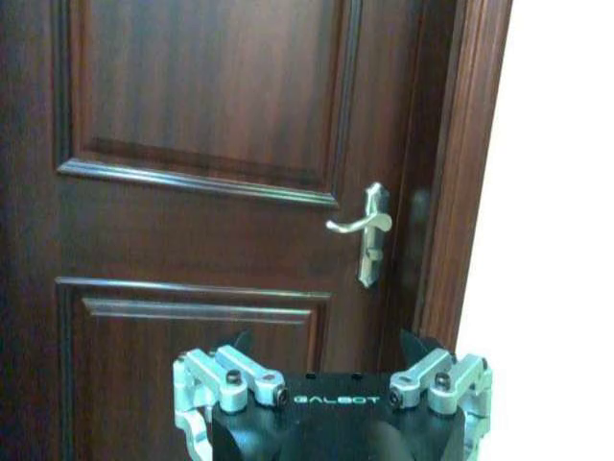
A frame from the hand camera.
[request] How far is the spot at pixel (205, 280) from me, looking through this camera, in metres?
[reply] 0.567m
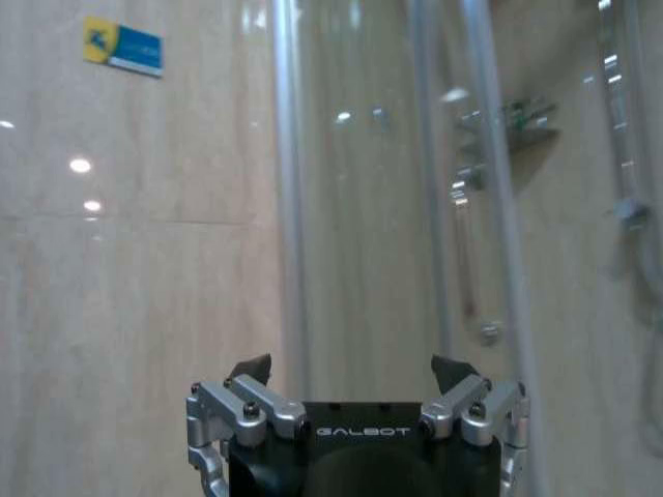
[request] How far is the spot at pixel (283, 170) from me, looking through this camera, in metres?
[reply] 0.793m
